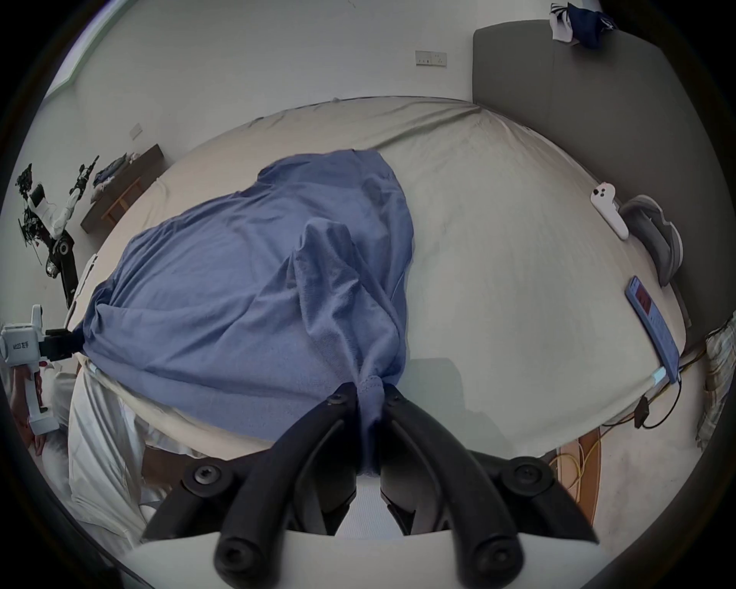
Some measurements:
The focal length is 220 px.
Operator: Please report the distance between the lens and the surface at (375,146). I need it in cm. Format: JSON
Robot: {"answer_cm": 37.2}
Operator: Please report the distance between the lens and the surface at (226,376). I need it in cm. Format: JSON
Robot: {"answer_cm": 14.4}
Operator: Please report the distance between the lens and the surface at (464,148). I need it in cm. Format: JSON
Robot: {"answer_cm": 35.1}
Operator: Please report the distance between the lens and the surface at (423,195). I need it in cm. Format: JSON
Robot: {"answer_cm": 26.0}
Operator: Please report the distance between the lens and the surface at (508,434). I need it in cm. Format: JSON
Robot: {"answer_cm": 11.3}
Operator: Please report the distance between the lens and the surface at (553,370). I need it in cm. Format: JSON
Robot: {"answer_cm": 13.0}
